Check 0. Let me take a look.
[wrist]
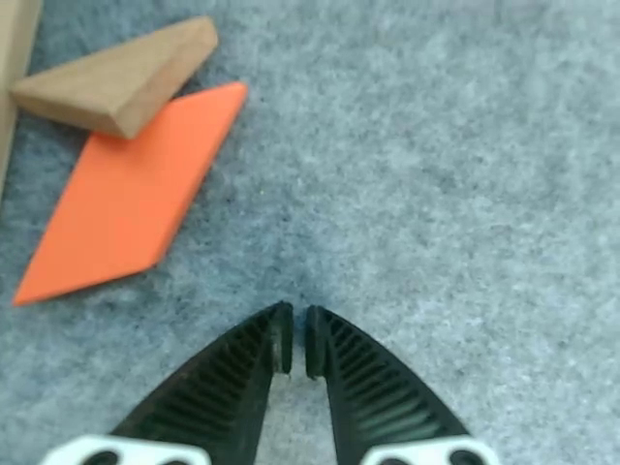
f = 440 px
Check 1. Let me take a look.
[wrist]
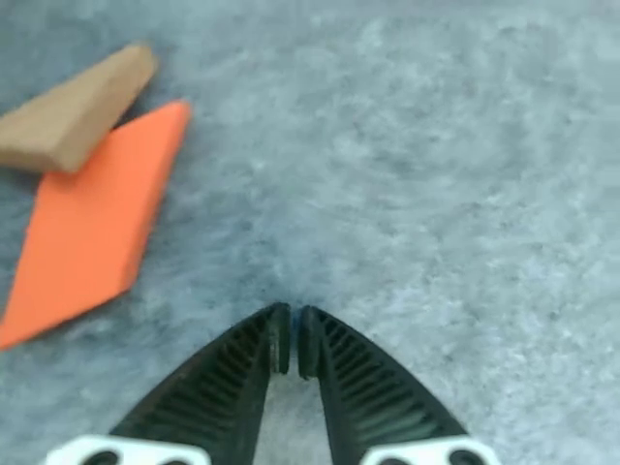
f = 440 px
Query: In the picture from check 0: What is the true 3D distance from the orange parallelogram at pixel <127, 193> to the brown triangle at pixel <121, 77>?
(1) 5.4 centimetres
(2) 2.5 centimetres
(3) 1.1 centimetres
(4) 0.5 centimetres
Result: 2
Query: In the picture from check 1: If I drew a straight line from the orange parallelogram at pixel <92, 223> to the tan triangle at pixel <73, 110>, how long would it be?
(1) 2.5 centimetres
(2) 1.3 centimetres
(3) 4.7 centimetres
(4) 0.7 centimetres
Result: 1
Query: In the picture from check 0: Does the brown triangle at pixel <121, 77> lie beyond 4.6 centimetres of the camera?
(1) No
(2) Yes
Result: 2
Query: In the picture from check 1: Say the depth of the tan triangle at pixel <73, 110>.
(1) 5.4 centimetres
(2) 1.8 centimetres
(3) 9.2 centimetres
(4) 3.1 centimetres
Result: 3
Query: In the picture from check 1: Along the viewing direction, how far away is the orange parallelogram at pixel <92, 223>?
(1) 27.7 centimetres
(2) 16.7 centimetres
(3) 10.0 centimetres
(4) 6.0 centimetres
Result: 3
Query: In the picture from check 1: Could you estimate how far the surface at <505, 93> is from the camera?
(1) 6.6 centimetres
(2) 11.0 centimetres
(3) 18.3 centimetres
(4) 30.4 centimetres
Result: 2
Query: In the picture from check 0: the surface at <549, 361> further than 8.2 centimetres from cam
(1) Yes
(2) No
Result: 1
